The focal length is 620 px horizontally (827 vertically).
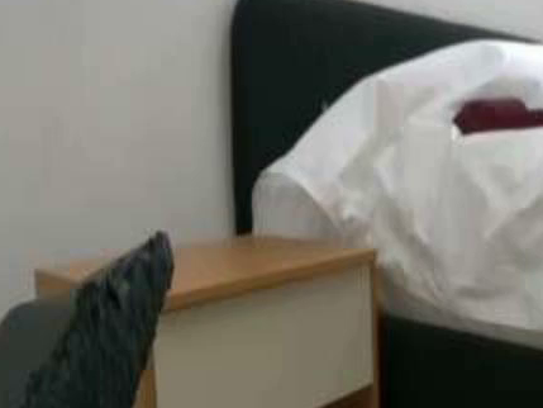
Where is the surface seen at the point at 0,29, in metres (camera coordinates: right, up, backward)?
(-0.449, 0.219, -1.149)

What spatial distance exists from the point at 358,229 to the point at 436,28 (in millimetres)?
891

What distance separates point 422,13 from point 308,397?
3.900ft

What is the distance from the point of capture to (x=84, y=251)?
4.042 feet

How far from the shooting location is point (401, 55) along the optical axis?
164.5cm

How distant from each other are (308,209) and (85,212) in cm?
44.8

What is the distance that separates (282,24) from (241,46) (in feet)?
0.359

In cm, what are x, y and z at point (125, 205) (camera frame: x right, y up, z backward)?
(-27.9, -0.5, -128.7)

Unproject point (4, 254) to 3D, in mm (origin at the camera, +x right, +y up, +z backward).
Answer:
(-455, -68, -1157)

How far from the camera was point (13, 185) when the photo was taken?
1.165 m

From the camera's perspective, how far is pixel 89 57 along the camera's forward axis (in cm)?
123.9

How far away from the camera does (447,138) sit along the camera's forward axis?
1.000m

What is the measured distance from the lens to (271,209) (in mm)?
1163

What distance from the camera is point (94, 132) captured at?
124.6cm

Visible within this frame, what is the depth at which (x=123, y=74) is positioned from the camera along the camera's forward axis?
50.33 inches

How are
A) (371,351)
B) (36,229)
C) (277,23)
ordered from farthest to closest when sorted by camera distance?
(277,23) > (36,229) > (371,351)

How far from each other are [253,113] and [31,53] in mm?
453

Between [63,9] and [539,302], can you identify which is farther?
[63,9]

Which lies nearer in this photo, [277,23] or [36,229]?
[36,229]

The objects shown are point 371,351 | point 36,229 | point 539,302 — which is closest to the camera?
point 539,302

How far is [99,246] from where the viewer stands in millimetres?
1241

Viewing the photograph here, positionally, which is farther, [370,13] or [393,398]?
[370,13]

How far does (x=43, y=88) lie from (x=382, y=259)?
0.654 m
